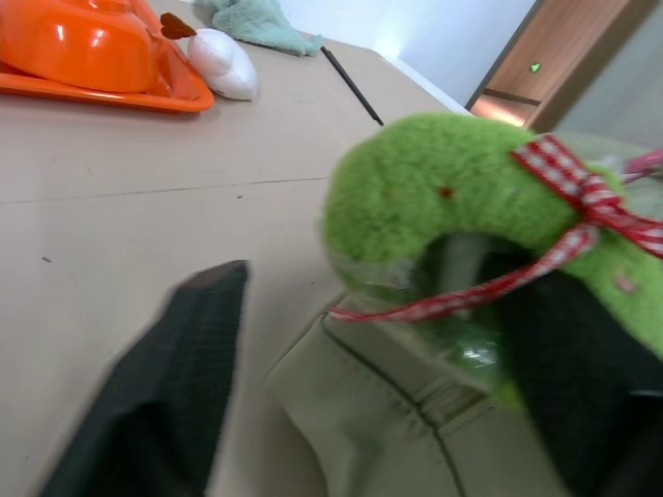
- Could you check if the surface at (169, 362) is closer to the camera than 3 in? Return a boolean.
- true
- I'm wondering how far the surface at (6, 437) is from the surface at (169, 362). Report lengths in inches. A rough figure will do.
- Between the surface at (169, 362) and the surface at (6, 437), the distance is 5 in.
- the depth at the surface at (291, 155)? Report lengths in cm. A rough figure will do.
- Relative to the camera, the surface at (291, 155) sits at a depth of 36 cm.
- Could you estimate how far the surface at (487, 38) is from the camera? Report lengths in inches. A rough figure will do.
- In this image, the depth of the surface at (487, 38) is roughly 41 in.
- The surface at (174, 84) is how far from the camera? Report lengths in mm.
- Along the camera's viewing axis, the surface at (174, 84) is 338 mm out.
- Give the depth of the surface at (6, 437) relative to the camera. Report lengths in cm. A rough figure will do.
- The surface at (6, 437) sits 13 cm from the camera.
